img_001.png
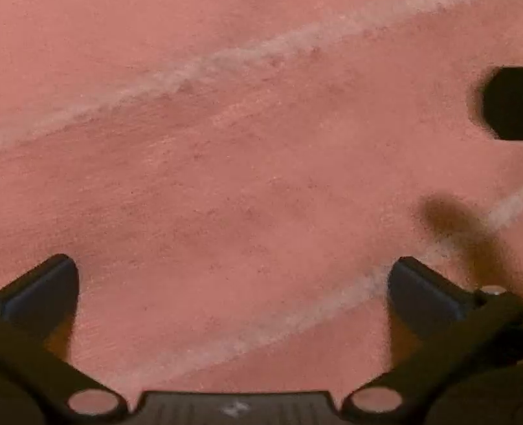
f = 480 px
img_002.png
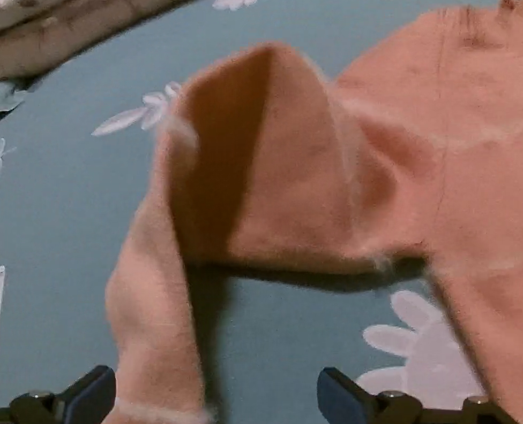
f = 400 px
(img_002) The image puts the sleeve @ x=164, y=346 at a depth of 172 mm.
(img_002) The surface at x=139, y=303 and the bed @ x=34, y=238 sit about 222 mm from each other.
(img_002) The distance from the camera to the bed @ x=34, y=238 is 341 mm.
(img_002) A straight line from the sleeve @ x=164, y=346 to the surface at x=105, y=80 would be 466 mm long.
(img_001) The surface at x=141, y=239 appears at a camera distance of 140 mm.
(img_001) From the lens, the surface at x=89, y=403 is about 63 mm away.
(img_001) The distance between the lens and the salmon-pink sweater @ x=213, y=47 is 152 mm.
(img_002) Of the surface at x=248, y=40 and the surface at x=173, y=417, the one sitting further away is the surface at x=248, y=40.
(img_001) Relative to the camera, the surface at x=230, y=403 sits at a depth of 65 mm.
